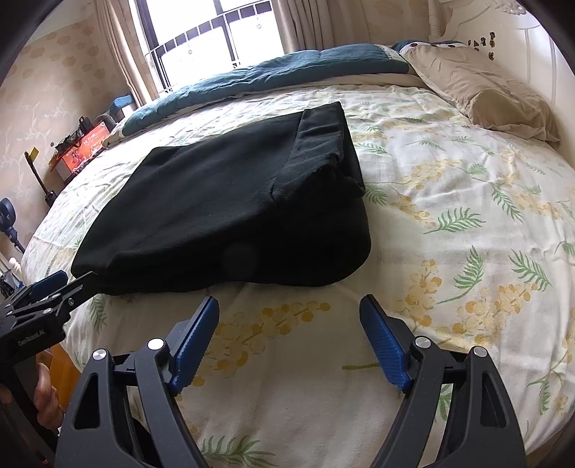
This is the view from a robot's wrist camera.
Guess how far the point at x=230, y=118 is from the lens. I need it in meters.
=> 0.483
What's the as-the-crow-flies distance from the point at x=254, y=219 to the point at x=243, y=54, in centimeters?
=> 183.0
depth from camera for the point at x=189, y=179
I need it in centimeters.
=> 17.6
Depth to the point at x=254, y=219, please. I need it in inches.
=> 4.3
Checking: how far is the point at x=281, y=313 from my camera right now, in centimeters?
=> 13.2
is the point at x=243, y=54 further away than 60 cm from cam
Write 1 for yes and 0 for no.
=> 1
